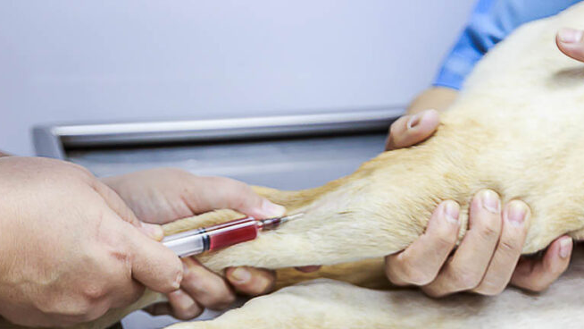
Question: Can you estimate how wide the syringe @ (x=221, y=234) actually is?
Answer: The estimated width of the syringe @ (x=221, y=234) is 1.2 cm.

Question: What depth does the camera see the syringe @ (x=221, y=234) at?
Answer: The estimated depth of the syringe @ (x=221, y=234) from the camera is 70.0 cm.

